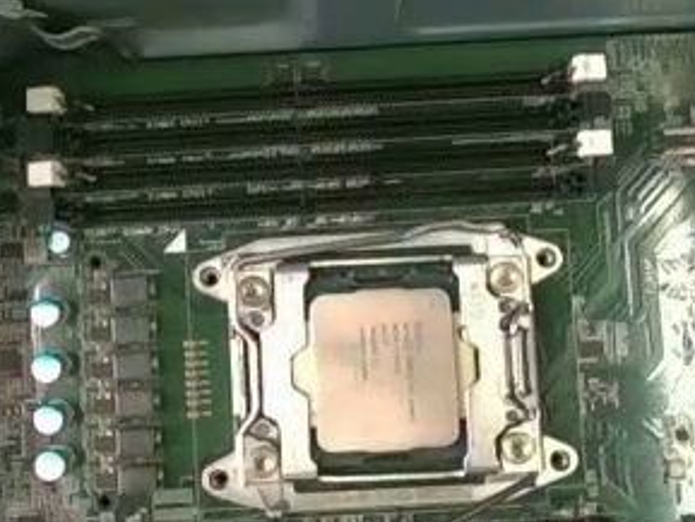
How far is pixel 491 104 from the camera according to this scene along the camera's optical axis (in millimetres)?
270

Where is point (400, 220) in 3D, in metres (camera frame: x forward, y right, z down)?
(0.268, 0.015, -0.012)

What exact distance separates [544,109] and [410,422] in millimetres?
94

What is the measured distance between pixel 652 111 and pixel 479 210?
5.8 centimetres

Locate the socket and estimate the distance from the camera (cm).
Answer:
(263,431), 26.2 cm

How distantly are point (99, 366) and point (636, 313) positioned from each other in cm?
15.0

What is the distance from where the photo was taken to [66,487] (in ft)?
0.865

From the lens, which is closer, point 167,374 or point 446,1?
point 446,1

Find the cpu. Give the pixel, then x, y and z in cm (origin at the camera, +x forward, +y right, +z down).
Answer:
(395, 362), at (25.8, 1.3, 2.7)

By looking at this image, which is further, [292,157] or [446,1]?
[292,157]

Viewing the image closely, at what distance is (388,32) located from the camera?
26.4cm

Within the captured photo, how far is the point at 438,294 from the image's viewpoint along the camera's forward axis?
0.260 m

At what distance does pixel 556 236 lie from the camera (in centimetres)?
27.0

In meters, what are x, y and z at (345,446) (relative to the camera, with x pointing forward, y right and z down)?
(0.257, -0.001, 0.049)

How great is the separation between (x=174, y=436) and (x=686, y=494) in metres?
0.142

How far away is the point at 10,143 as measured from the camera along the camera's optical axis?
0.270 meters

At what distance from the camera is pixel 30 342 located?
266 mm

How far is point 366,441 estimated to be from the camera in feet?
0.843
